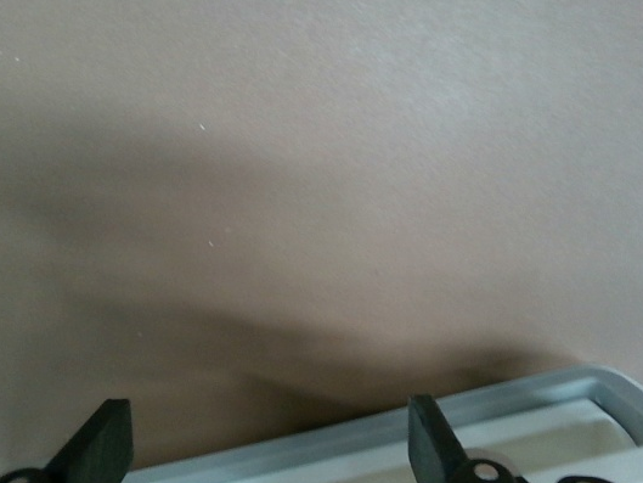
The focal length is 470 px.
Input: How far from the camera would you say pixel 178,122 is?
Output: Maybe 0.175 metres.
Input: How far does the camera sit from pixel 107,292?
Output: About 0.192 metres.
Input: If I'm looking through this camera, how far away is pixel 249,279?
Output: Depth: 0.196 metres.
Input: What's the depth to pixel 270,344?
Output: Estimated at 0.205 metres.
Input: Find the distance between pixel 178,122 and pixel 249,279.
Output: About 0.069 metres.
Input: Using depth, how far is pixel 107,292 from pixel 332,337?
Output: About 0.097 metres.
Input: How much distance lies between pixel 270,344 and pixel 445,82, point to point?
Output: My estimate is 0.129 metres.
Input: How far is pixel 453,237 from me, looking through this camera?
Output: The depth is 0.201 metres.
